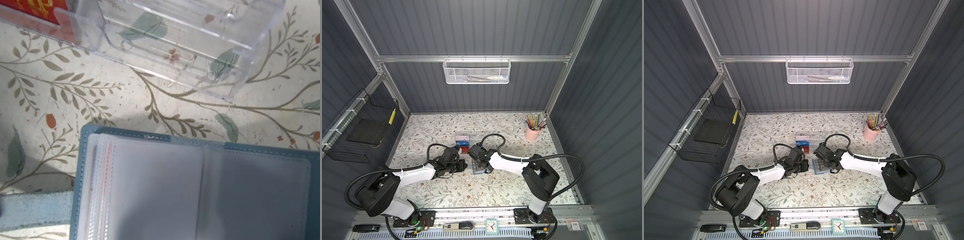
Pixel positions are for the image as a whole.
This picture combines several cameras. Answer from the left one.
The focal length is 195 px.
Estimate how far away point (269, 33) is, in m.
0.142
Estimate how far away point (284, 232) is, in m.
0.092
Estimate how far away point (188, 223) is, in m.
0.117
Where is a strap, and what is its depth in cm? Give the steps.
Pixel: (35, 211)
Edge pixels: (29, 193), (33, 227)
Size in pixels = sqrt((33 - 29)**2 + (227 - 193)**2) = 34 px
Real size ~ 1.9 cm
Distance from the camera = focal length * real size / size in pixels = 195 * 1.9 / 34 = 10.9 cm
